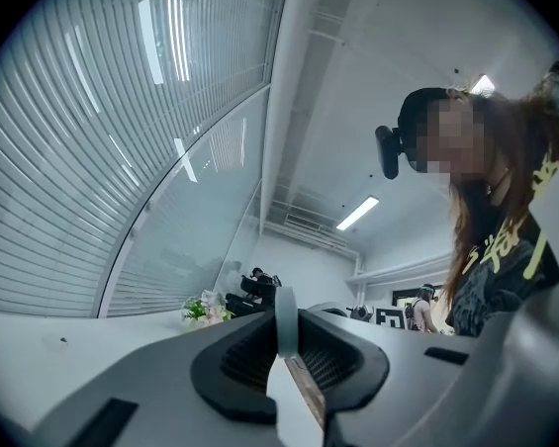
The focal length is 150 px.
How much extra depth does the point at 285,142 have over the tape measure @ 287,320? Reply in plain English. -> 236cm more distance.
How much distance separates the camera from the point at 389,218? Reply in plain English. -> It's 288cm away.
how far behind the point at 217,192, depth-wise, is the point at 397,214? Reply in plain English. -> Around 184cm, I think.
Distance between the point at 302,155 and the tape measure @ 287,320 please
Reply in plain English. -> About 270cm apart.
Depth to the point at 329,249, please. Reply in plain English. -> It's roughly 380cm from the lens.
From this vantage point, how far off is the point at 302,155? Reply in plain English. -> 246cm from the camera.
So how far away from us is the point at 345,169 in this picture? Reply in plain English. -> Around 245cm.
